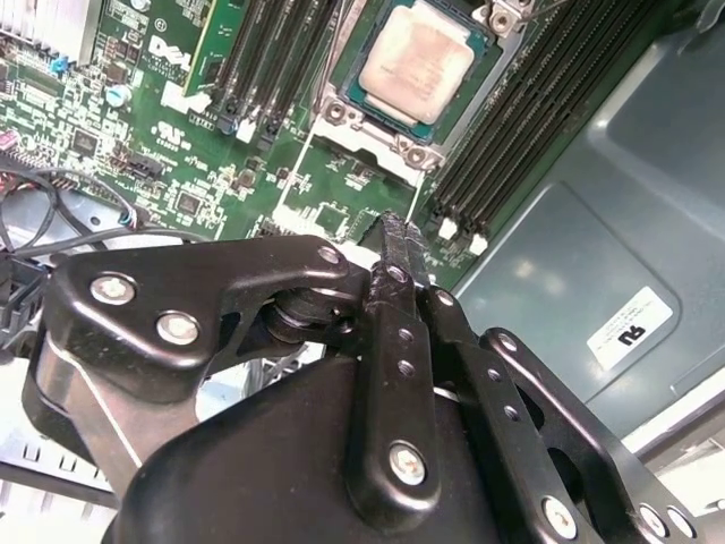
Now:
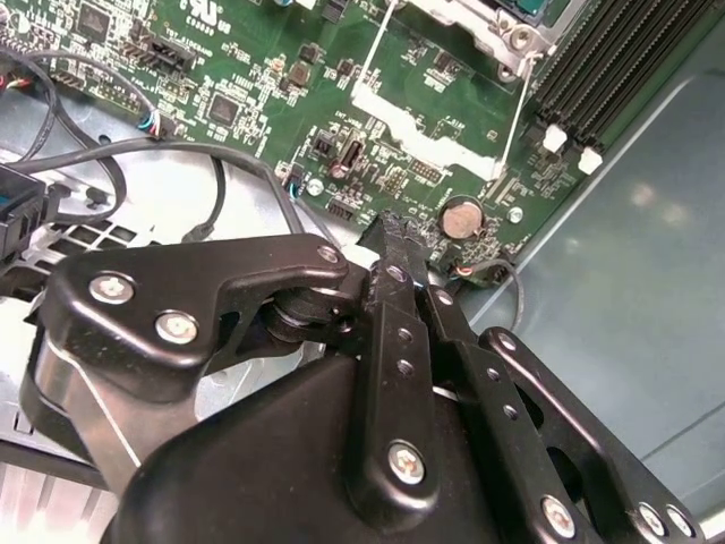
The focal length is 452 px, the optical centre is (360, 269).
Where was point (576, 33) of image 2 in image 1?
[462, 148]
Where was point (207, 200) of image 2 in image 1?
hidden
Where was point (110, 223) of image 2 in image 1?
hidden
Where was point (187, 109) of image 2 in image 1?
[159, 203]
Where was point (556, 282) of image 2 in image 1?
hidden
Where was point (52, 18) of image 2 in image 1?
[53, 140]
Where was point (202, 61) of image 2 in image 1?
[170, 169]
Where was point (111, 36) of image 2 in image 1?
[99, 152]
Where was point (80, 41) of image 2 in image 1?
[75, 155]
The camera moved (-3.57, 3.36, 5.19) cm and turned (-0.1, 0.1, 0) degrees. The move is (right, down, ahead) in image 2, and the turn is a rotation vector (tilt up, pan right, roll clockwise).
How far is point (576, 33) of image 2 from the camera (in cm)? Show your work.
In image 1: (462, 148)
Lens distortion: small
Without the rotation = (462, 148) rotated by (0.1, -0.1, 0) degrees = (461, 147)
Parallax in x = 461 − 576 = -115 px
Pixels from centre = 461 − 360 = 101 px
Depth = (focal length × move right − pixels from centre × move ahead) / parallax = (452 × (-3.57) − 101 × 5.19) / (-115) = (-1613.64 − 524.19) / (-115) = -2137.83 / (-115) = 18.6 cm
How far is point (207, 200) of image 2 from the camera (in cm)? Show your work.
In image 1: hidden, so can't triangulate
Estimated depth ≈ 23.4 cm
